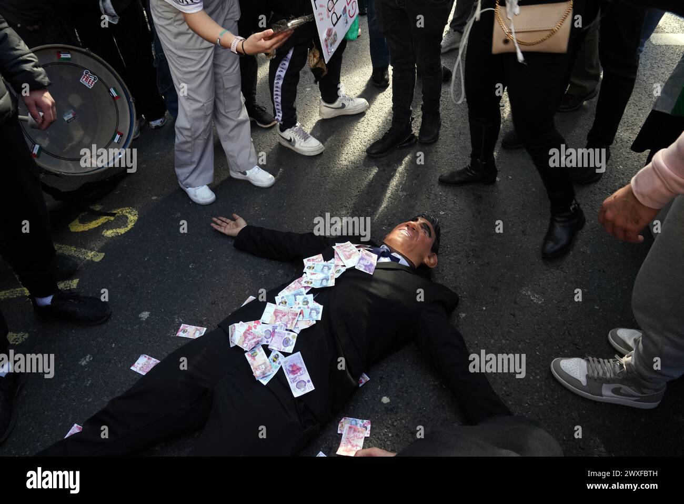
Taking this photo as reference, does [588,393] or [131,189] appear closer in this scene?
[588,393]

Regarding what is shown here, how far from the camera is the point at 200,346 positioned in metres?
2.47

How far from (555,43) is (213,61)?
2.09 metres

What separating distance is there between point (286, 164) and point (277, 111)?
0.42 meters

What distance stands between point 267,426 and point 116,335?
4.08 ft

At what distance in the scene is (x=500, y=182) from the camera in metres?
3.66

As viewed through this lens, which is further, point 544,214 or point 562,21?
point 544,214

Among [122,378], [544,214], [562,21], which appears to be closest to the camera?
[562,21]

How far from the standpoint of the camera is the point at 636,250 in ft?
10.2

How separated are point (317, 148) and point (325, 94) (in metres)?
0.57

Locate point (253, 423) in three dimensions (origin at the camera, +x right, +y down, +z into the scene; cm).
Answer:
(-39, 76, 220)

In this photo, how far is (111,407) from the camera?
7.50ft

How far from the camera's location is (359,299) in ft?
8.34

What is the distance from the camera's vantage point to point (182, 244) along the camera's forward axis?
11.3 feet

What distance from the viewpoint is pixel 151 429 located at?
228cm

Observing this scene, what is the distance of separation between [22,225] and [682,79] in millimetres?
3493

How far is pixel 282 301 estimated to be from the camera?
262cm

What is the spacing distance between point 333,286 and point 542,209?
1710 millimetres

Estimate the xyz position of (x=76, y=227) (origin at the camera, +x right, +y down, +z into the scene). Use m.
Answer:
(-1.95, -0.18, 3.62)

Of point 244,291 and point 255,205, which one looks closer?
point 244,291

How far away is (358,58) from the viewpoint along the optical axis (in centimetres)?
515

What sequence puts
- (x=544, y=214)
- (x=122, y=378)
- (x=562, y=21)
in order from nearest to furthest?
(x=562, y=21)
(x=122, y=378)
(x=544, y=214)

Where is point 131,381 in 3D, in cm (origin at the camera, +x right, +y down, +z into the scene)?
(-114, 70, 267)
